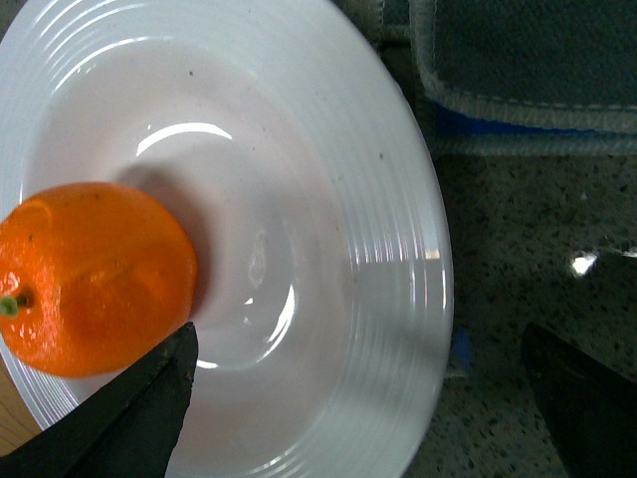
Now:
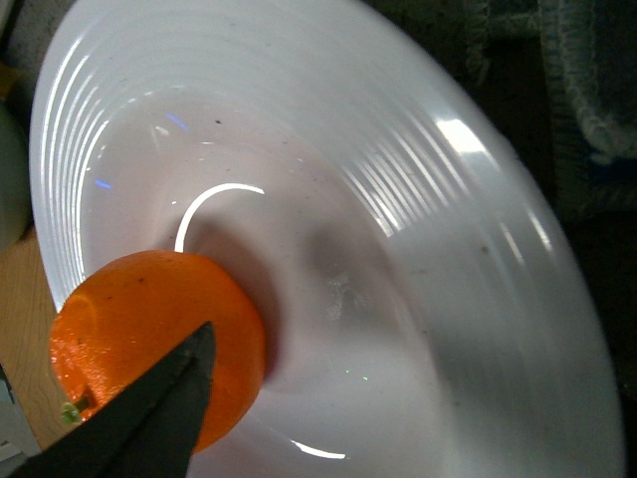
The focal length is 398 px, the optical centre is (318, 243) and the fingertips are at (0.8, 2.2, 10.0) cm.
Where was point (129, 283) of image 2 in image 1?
[86, 196]
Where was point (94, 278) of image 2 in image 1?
[48, 190]
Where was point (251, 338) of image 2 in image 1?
[186, 263]
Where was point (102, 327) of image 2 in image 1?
[57, 225]
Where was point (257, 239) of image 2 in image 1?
[202, 187]
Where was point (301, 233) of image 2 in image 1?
[243, 179]
